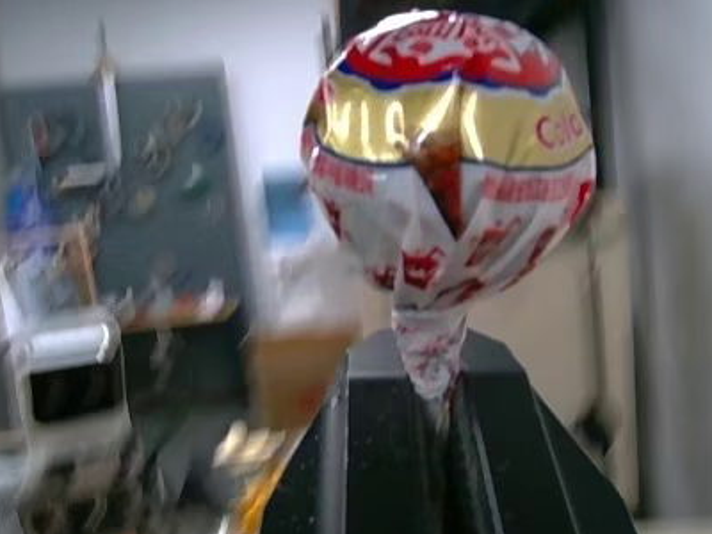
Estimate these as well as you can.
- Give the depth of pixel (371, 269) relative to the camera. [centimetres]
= 7.0
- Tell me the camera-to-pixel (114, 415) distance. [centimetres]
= 33.7
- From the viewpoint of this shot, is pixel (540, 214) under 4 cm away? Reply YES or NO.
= NO
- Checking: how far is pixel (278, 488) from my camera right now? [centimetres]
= 6.4
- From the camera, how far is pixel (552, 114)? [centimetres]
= 6.9
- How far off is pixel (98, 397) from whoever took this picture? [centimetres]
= 33.2
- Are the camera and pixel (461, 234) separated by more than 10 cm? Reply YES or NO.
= NO
